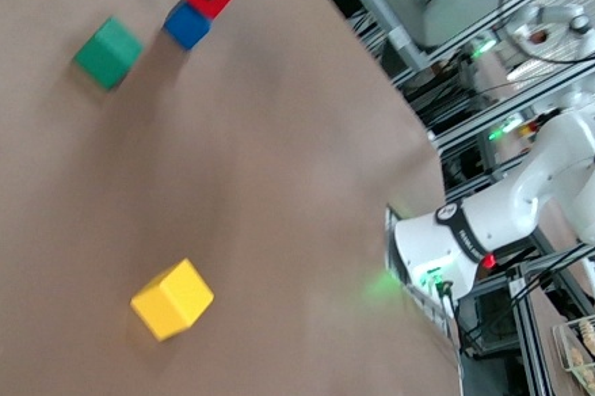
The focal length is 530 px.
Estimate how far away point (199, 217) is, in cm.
64.1
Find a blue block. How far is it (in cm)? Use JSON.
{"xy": [186, 23], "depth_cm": 73.9}
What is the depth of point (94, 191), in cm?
53.4
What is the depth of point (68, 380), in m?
0.427
